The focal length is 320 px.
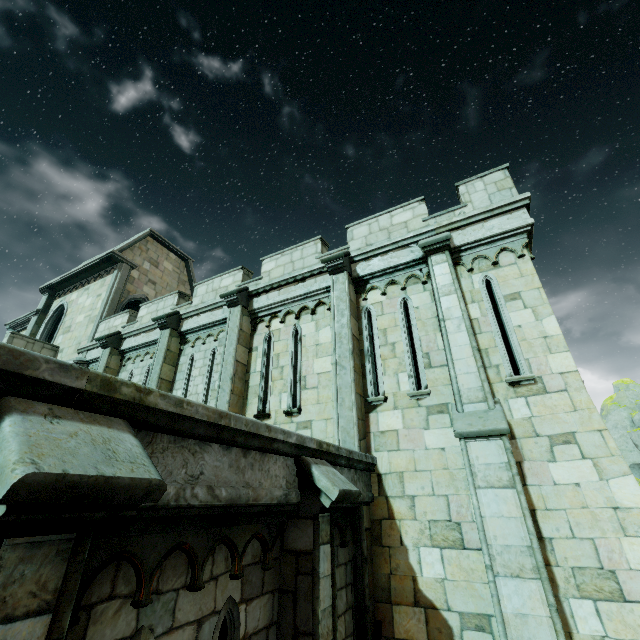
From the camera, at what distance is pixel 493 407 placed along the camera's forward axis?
588 centimetres

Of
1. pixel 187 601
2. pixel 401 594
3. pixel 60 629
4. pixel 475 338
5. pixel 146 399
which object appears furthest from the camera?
pixel 475 338

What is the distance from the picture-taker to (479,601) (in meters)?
4.95

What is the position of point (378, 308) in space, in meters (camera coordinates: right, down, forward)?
(1.53, -0.30, 8.39)

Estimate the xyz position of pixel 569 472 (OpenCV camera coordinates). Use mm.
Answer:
(4060, 2481, 5207)

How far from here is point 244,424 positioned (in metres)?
3.37

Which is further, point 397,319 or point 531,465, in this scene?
point 397,319

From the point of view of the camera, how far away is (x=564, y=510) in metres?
5.01

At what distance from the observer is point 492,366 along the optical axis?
21.4ft

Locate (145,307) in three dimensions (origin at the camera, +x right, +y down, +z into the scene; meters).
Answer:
(-7.38, -0.53, 13.53)

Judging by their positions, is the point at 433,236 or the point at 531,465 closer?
the point at 531,465

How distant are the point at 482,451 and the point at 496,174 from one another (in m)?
6.78

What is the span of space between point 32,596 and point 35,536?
0.29m

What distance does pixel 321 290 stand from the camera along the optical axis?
9344mm

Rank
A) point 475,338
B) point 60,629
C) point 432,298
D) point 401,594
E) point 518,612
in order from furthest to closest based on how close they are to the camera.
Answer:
point 432,298 → point 475,338 → point 401,594 → point 518,612 → point 60,629

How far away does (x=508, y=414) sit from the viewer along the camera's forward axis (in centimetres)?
601

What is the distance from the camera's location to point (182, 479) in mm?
2746

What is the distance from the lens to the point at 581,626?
4367mm

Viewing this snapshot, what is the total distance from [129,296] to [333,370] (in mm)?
14136

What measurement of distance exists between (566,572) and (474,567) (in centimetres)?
125

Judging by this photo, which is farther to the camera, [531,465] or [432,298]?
[432,298]

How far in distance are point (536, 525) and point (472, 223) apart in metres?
6.29

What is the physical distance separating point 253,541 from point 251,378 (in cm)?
598
